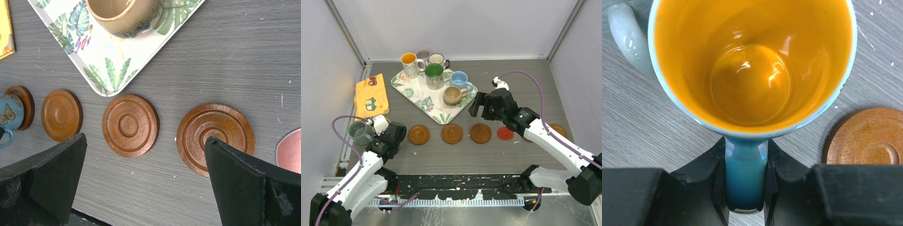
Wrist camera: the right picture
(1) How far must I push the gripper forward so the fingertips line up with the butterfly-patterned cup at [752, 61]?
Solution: Roughly 48 mm.
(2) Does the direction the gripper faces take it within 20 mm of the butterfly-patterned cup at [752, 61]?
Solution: No.
